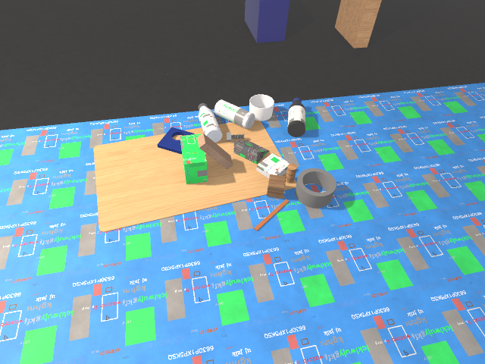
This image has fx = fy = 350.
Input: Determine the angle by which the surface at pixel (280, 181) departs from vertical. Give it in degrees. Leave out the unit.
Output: 90
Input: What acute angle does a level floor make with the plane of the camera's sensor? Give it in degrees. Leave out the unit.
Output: 43
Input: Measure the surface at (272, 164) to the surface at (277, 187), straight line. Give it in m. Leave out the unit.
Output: 0.106
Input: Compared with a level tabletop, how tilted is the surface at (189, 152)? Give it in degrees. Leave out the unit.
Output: 0
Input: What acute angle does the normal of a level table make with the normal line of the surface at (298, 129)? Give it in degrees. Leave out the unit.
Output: 90
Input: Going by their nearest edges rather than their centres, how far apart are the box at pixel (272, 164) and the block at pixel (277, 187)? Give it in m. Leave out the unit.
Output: 0.012
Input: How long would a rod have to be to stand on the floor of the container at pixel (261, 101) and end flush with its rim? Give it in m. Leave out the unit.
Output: 0.048
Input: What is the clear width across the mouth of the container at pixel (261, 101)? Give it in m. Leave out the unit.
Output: 0.079
